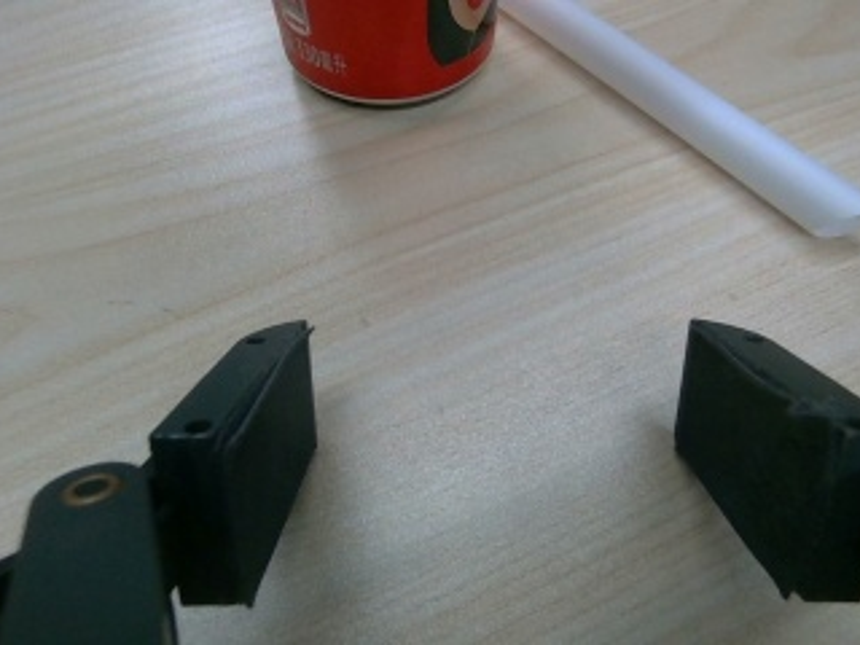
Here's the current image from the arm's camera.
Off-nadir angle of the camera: 31 degrees
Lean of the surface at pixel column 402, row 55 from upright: 4 degrees
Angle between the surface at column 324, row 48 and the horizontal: 88 degrees
